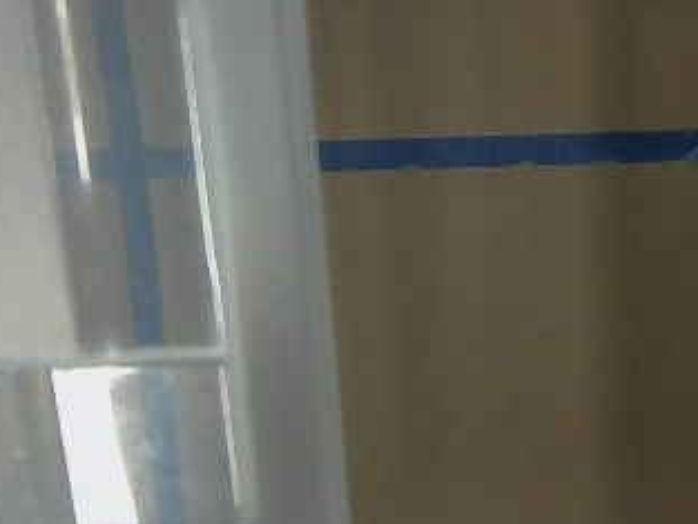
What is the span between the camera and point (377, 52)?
309mm

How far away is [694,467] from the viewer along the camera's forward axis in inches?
13.55

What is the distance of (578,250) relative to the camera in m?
0.322

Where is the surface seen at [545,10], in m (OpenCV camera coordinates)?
(0.058, -0.075, 0.297)

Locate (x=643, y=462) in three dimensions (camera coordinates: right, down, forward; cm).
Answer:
(9.9, 6.8, 34.6)

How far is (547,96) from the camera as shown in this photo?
0.306 m

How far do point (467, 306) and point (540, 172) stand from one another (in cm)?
5.1

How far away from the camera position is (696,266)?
0.319 metres

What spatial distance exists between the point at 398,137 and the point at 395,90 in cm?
1.5

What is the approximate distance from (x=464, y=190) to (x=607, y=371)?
0.255 ft

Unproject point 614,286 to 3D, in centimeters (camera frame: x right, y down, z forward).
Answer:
(8.5, 0.8, 32.5)

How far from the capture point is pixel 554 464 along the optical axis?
35.0 cm

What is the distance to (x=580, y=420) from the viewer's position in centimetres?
34.3

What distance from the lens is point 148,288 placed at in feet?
1.129

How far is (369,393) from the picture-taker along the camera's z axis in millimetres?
349

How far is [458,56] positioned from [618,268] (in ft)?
0.279
